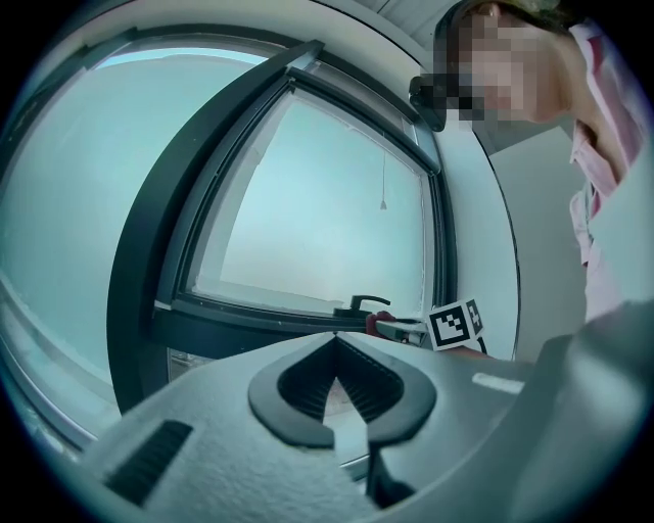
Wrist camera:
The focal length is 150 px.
I'd like to know which is nearer the camera: pixel column 384, row 259 or pixel column 340, row 242.
pixel column 340, row 242
Who's farther from the camera here, pixel column 196, row 232 or pixel column 289, row 125?
pixel column 289, row 125
Seen from the camera, which is farther off, pixel column 298, row 180 or pixel column 363, row 232?
pixel column 363, row 232
Tell me the distance from the viewpoint to pixel column 237, row 304. (in inches)
10.3
